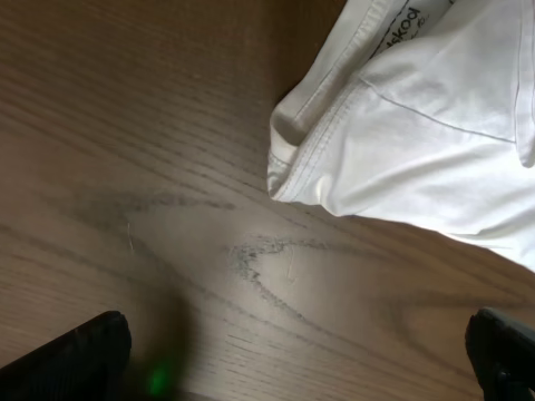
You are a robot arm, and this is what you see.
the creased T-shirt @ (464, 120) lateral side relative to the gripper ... Right.
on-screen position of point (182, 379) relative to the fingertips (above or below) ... Below.
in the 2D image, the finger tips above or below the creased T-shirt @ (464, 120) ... Below.
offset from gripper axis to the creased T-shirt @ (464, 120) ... Right 9.2cm and up 2.4cm.
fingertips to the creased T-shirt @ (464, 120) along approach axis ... 12.7cm.
